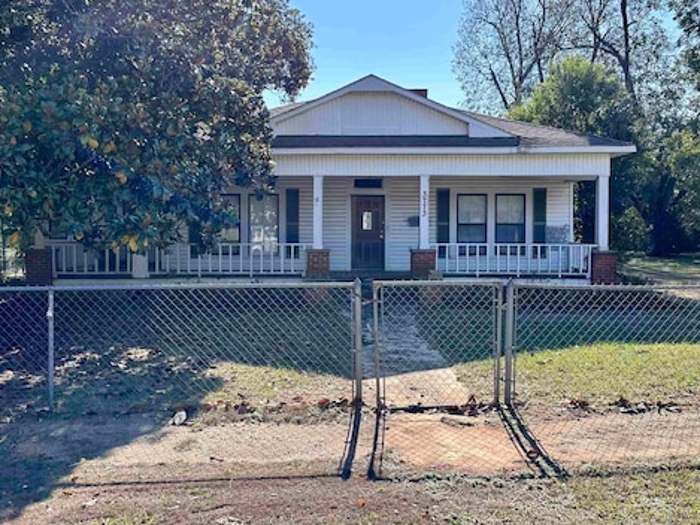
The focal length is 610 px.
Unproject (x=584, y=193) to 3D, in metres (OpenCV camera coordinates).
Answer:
(9.22, -2.74, 24.11)

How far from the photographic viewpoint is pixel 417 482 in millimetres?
4289

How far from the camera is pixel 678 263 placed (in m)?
25.8

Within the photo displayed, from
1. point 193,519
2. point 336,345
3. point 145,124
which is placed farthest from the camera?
point 336,345

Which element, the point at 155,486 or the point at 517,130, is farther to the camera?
the point at 517,130

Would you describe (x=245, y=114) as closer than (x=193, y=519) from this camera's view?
No

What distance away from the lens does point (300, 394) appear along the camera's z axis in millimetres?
6565

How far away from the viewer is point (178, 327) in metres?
10.8

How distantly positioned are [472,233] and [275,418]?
474 inches

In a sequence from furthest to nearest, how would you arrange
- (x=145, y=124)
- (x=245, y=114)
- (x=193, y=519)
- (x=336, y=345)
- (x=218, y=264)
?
1. (x=218, y=264)
2. (x=245, y=114)
3. (x=336, y=345)
4. (x=145, y=124)
5. (x=193, y=519)

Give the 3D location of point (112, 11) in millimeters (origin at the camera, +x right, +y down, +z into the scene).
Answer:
(-3131, -3317, 7934)

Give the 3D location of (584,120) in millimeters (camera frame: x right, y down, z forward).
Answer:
(9332, -5690, 24280)

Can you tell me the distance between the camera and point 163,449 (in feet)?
16.3

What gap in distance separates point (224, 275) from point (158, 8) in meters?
6.83

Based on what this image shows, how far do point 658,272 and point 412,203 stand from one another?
10.2 m

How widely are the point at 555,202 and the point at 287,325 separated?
937 cm

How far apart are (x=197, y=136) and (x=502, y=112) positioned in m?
32.5

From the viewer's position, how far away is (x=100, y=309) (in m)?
12.4

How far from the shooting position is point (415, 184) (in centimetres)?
1639

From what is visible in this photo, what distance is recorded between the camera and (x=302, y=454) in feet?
15.9

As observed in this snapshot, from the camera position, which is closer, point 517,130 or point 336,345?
point 336,345

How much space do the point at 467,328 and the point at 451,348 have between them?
166cm

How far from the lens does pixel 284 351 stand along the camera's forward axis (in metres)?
8.77
